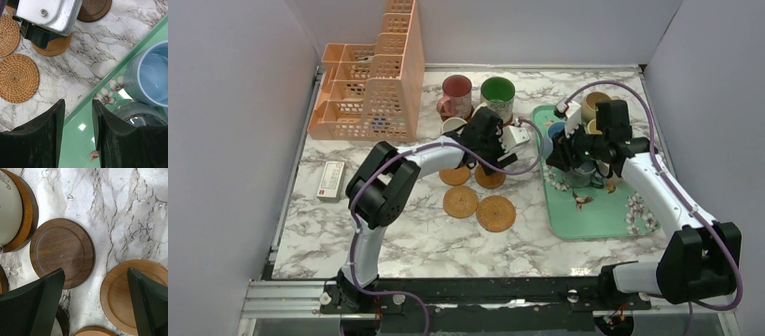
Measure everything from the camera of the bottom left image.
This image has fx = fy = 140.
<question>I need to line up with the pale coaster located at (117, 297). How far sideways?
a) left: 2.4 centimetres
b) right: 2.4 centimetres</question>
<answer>b) right: 2.4 centimetres</answer>
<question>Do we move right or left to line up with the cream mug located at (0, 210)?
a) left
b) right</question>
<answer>a) left</answer>
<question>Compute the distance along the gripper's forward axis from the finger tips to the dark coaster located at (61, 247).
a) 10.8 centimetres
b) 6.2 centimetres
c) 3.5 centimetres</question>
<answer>c) 3.5 centimetres</answer>
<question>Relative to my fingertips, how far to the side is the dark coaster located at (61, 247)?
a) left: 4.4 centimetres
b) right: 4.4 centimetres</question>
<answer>a) left: 4.4 centimetres</answer>
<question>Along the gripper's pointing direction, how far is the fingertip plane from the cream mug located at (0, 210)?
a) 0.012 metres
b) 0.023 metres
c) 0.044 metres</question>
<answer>c) 0.044 metres</answer>
